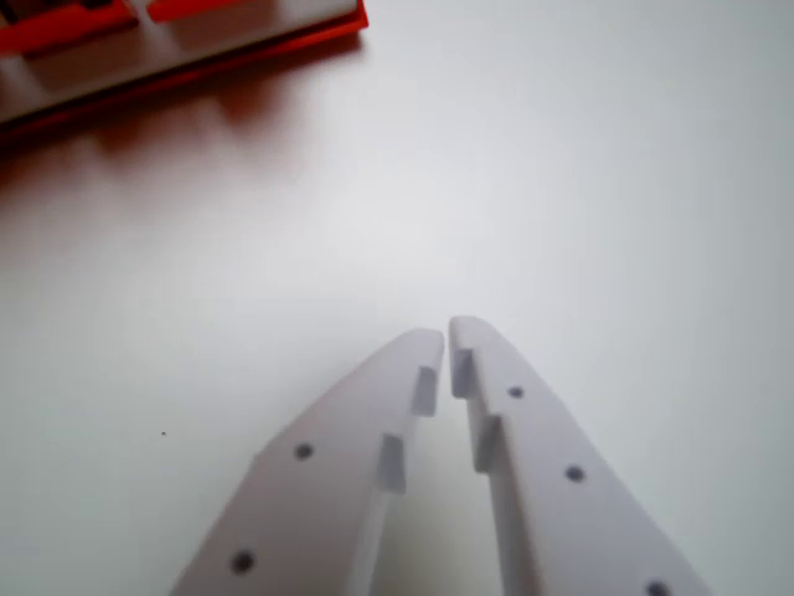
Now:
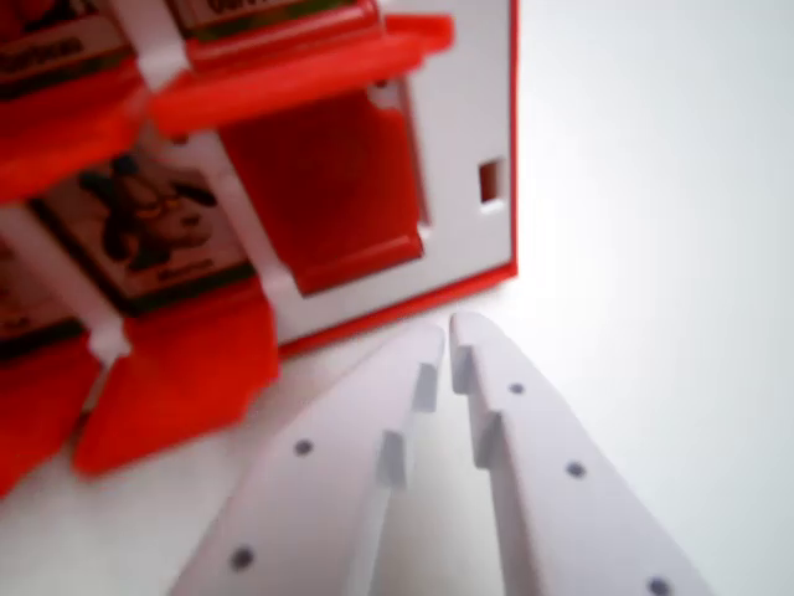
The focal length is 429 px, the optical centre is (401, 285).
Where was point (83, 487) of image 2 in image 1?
out of view
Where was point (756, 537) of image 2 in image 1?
[586, 247]
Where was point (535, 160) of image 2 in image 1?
out of view
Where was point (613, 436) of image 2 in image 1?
[463, 166]
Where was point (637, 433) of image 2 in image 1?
[483, 164]
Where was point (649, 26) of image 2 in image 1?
out of view
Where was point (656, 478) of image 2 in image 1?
[499, 199]
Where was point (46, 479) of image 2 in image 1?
out of view
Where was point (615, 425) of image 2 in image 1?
[465, 157]
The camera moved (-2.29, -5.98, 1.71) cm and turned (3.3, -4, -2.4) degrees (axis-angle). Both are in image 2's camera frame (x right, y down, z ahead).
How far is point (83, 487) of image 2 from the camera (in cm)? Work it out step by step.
Match in image 1: out of view, so can't triangulate
Depth: about 9.2 cm
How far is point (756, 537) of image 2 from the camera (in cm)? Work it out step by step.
Match in image 1: (586, 247)
Lens distortion: small
With the camera's turn undone = (586, 247) rotated by (-3.3, 4, 2.4) degrees = (623, 280)
Disparity in y = 280 - 537 = -257 px
Pixels from centre = 280 - 285 = -5 px
Depth = (focal length * move down - pixels from centre * move ahead) / disparity = (429 * (-5.98) - (-5) * 1.71) / (-257) = (-2565.42 - (-8.55)) / (-257) = -2556.87 / (-257) = 9.9 cm
